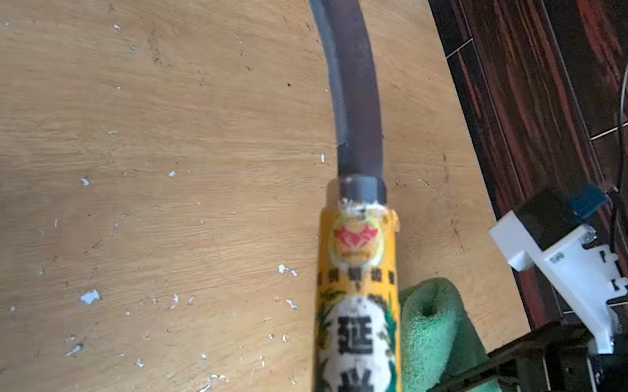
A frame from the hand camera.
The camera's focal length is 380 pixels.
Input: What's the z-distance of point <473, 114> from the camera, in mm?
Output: 645 millimetres
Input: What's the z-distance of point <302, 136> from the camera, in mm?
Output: 341 millimetres
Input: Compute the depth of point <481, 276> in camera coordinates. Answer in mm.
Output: 489 millimetres
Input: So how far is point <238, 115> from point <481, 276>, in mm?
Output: 375 millimetres
